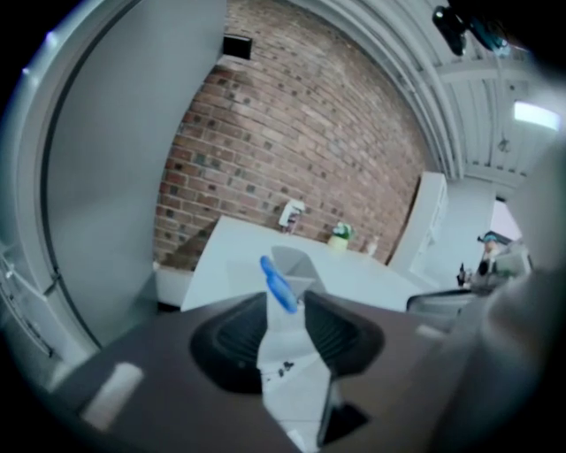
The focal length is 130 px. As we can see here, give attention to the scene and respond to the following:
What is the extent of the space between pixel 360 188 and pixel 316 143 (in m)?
0.463

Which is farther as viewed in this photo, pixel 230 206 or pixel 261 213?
pixel 261 213

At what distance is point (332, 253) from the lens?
0.704 metres

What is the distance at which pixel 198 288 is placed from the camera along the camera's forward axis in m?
0.183

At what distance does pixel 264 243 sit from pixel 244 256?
147 millimetres

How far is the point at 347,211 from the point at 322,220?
0.215m

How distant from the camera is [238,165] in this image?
581mm

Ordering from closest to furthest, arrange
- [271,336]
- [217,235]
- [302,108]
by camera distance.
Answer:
[271,336]
[217,235]
[302,108]

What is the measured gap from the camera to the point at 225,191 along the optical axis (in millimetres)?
599

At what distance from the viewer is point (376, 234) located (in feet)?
3.610

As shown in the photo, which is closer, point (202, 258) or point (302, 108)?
point (202, 258)

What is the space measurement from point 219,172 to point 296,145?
0.411 m

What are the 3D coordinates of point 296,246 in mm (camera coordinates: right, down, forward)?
(59, 87, 596)

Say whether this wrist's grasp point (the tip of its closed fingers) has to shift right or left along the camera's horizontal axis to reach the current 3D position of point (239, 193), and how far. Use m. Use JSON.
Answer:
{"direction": "left", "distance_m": 0.225}

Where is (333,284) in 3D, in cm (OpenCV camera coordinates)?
(15.2, 17.3, 37.2)

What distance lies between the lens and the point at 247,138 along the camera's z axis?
1.809 feet

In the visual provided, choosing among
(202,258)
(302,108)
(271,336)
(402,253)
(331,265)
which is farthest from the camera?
(402,253)

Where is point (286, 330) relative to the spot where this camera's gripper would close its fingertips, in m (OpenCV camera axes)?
(-0.004, 0.102, 0.061)

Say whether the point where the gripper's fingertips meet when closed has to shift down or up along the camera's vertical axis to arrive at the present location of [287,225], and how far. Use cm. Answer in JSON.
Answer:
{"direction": "up", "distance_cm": 6.3}

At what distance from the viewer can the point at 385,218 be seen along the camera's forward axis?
3.533 feet

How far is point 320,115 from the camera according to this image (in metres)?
0.615

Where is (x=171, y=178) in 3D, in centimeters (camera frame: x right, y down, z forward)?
(-52.1, -22.7, 49.1)

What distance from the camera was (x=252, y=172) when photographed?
0.612 metres

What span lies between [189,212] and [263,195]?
1.231 ft

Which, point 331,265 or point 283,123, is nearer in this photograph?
point 331,265

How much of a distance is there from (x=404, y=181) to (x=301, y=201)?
1216mm

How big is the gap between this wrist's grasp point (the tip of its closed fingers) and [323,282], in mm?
126
